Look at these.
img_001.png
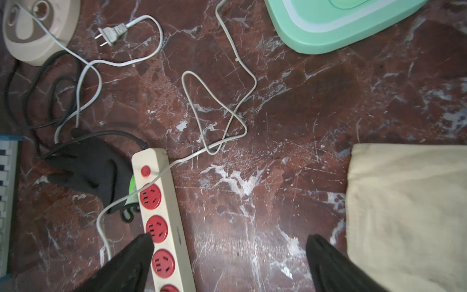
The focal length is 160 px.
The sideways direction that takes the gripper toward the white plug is left.
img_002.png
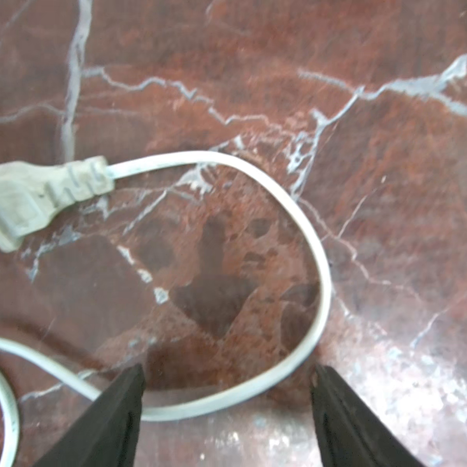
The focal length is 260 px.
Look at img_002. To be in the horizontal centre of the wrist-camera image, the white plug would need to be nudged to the right.
